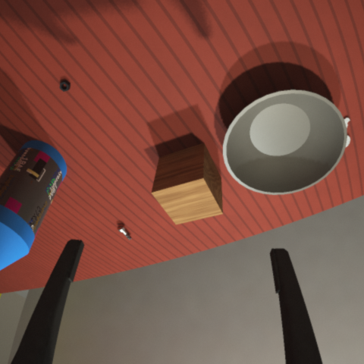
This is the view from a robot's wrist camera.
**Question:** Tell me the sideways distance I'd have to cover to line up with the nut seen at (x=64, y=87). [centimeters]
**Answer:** Roughly 12.3 centimeters to the left for the nut seen at (x=64, y=87).

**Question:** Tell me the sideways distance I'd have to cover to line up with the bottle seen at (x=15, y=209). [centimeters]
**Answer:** Roughly 16.4 centimeters to the left for the bottle seen at (x=15, y=209).

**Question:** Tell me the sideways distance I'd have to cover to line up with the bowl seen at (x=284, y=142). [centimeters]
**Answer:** Roughly 9.6 centimeters to the right for the bowl seen at (x=284, y=142).

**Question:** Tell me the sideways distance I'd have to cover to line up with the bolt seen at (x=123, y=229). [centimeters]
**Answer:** Roughly 10.2 centimeters to the left for the bolt seen at (x=123, y=229).

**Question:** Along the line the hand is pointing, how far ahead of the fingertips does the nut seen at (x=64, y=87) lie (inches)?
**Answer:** 6.2 inches from the fingertips.

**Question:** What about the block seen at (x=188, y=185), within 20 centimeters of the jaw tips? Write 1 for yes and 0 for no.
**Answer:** 1

